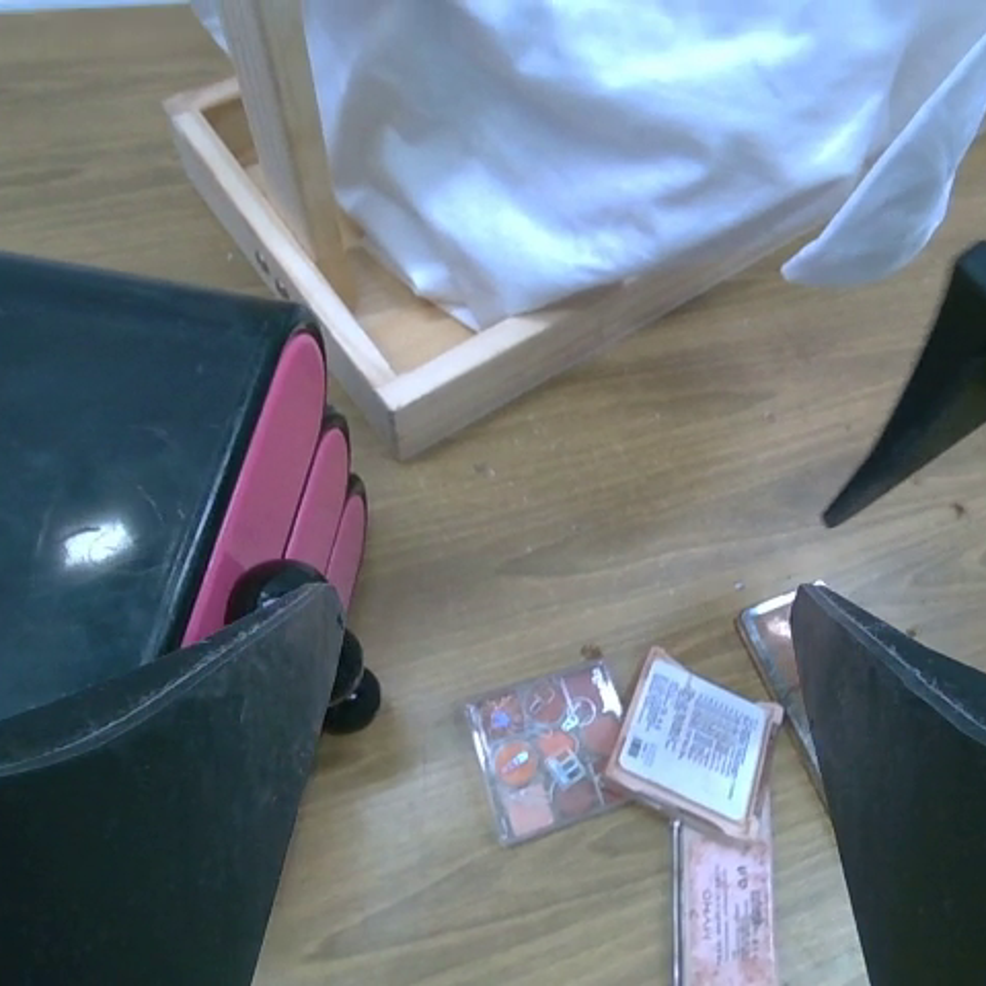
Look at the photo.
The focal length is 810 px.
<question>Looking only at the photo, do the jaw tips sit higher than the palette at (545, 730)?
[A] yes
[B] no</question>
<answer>A</answer>
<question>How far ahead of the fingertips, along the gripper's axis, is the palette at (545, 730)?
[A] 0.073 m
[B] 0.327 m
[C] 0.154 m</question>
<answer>A</answer>
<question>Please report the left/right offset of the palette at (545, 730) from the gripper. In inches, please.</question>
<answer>Left by 0.7 in.</answer>
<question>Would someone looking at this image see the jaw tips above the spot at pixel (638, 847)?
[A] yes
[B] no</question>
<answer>A</answer>
